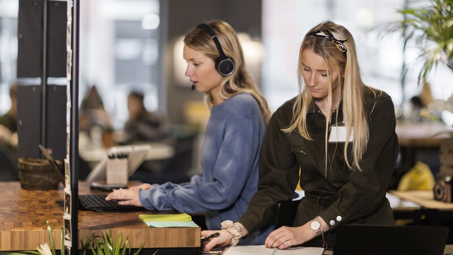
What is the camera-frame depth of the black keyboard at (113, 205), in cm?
265.0
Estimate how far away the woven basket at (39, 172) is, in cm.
324.8
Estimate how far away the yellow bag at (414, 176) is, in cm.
489.5
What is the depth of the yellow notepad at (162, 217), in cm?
244.3
